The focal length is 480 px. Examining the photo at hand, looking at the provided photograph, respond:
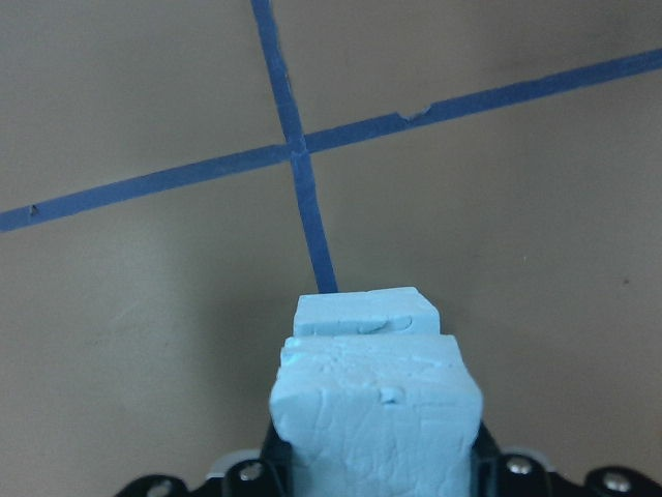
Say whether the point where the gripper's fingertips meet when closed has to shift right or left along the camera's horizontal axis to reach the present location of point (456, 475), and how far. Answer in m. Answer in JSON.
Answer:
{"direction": "right", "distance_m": 0.019}

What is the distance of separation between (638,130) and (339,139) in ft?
0.498

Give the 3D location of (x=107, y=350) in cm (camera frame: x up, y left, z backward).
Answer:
(-5.3, 12.0, -25.4)

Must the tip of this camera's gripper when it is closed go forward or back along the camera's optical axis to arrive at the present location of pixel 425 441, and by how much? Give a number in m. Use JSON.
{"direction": "back", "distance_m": 0.034}

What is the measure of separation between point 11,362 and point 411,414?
23.1cm

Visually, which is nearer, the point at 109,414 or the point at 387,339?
the point at 387,339

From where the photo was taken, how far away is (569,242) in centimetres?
24.9

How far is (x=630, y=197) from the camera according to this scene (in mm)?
246

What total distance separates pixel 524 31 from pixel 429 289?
13.7cm

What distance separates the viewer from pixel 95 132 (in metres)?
0.242

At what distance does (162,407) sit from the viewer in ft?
0.844

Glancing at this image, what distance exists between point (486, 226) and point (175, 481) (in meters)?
0.193

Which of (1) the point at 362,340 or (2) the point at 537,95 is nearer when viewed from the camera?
(1) the point at 362,340

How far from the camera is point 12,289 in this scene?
0.250m

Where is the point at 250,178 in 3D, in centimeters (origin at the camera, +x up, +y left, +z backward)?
(3.7, 4.2, -24.4)

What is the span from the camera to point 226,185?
9.63 inches

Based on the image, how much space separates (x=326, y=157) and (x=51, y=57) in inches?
5.73

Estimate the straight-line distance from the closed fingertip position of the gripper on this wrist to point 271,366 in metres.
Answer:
0.105

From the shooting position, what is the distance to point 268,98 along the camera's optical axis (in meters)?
0.240

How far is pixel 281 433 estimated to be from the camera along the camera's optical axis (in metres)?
0.127

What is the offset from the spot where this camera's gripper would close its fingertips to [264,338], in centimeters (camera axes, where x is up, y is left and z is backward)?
(1.1, 4.9, -9.3)

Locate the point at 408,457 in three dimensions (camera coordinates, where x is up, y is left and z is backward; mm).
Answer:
(-50, -18, -117)

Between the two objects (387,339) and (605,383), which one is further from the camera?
(605,383)

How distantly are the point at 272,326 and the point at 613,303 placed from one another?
0.591 feet

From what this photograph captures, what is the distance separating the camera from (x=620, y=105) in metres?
0.241
